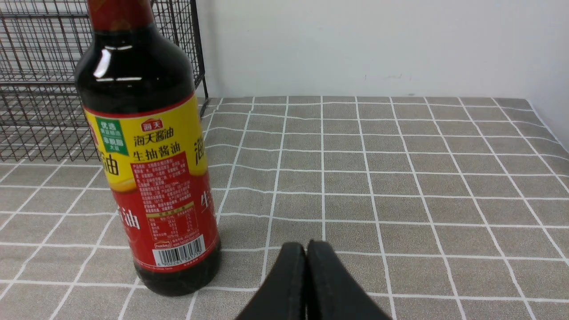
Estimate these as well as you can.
(1) Roughly how much farther back than pixel (171,227) is pixel (128,260) in millimeters?
Solution: 71
(2) please estimate depth for pixel (339,156)
(in millimeters)
Solution: 459
(3) i need the depth for pixel (512,56)
(in millimeters)
Solution: 545
(4) Now determine: pixel (327,230) or pixel (374,142), which is farther from the camera?
Solution: pixel (374,142)
